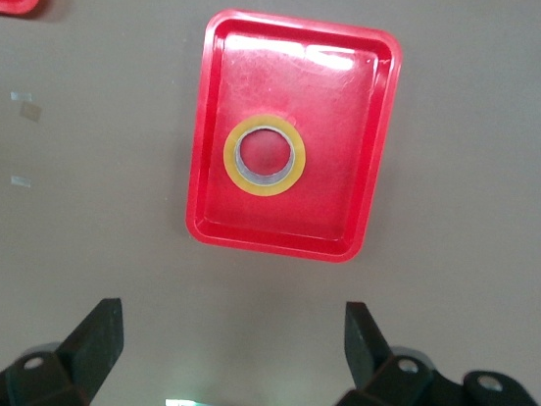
**Is the plain red tray seen at (216, 130) too wide to go between the gripper's fingers at their full opening of 10 centimeters?
[1] No [2] Yes**
[2]

**As the camera sees it, how much left or right, up or down, and forward or back does the tape seen at (264, 154) need to travel to get to the plain red tray seen at (216, 130)?
[1] 7.1 centimeters left, 3.4 centimeters up and 0.6 centimeters back [2] 7.1 centimeters right, 3.4 centimeters down and 0.6 centimeters back [3] 7.1 centimeters left, 3.4 centimeters down and 0.6 centimeters back [4] 7.1 centimeters right, 3.4 centimeters up and 0.6 centimeters back**
[1]

